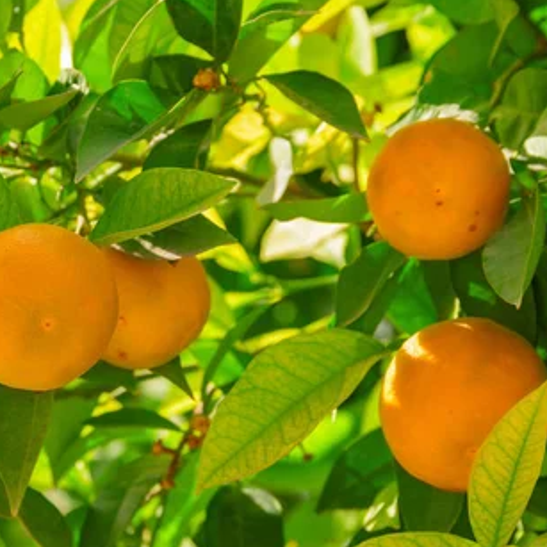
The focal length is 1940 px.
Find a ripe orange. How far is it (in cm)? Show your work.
Position in the image: (453, 396)
Opposite edges: (401, 464), (503, 326)
Apparent size = √((503 − 401)² + (464 − 326)²) = 172 px
True size ≈ 7.0 cm
Distance = focal length × true size / apparent size = 1940 × 7.0 / 172 = 79.0 cm
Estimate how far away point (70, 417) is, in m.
0.96
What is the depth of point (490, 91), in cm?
92.3
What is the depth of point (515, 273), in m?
0.78
